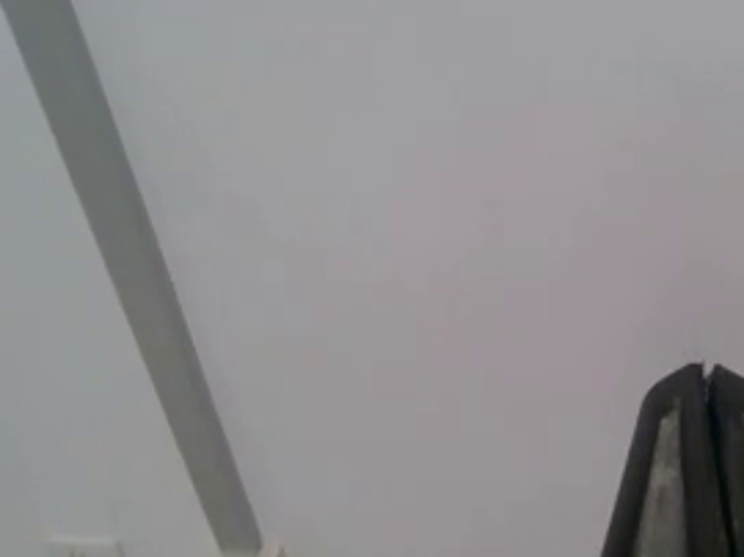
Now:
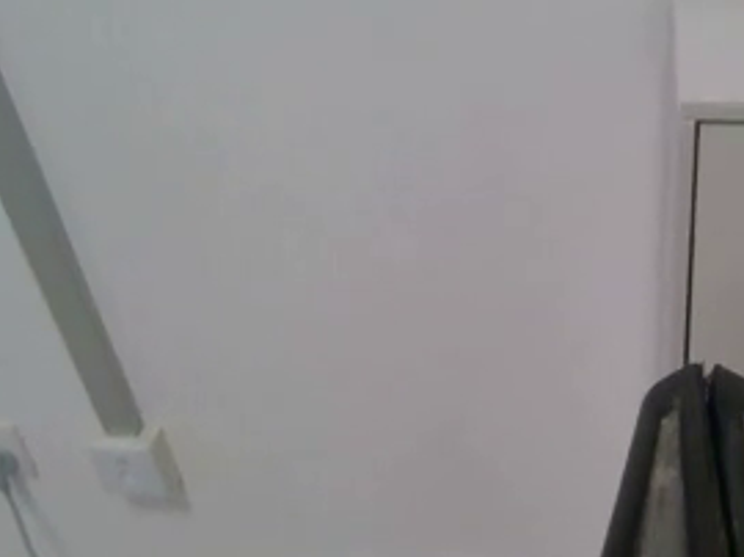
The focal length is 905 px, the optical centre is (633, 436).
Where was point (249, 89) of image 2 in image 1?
[423, 194]
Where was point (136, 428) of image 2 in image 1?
[254, 548]
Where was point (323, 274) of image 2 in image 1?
[487, 391]
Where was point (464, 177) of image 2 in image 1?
[664, 289]
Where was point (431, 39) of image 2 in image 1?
[645, 139]
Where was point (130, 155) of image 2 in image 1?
[276, 266]
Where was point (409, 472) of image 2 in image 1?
out of view
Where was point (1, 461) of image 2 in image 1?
out of view
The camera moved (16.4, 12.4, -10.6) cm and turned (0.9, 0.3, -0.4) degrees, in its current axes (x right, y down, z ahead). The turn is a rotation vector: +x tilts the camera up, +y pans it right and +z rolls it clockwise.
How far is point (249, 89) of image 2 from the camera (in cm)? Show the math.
In image 1: (423, 194)
Lens distortion: small
With the camera's turn undone = (423, 194) rotated by (-0.9, -0.3, 0.4) degrees = (421, 207)
Shift in x = 421 - 249 = 172 px
Pixels from centre = 421 - 633 = -212 px
Depth = (focal length * move right - pixels from centre * move ahead) / shift = (905 * 16.4 - (-212) * (-10.6)) / 172 = (14842 - 2247.2) / 172 = 12594.8 / 172 = 73.2 cm
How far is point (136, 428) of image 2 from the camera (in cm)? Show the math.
In image 1: (254, 548)
Lens distortion: small
With the camera's turn undone = (254, 548) rotated by (-0.9, -0.3, 0.4) degrees = (247, 560)
Shift in y = 560 - 428 = 132 px
Pixels from centre = 560 - 436 = 124 px
Depth = (focal length * move down - pixels from centre * move ahead) / shift = (905 * 12.4 - 124 * (-10.6)) / 132 = (11222 - (-1314.4)) / 132 = 12536.4 / 132 = 95.0 cm
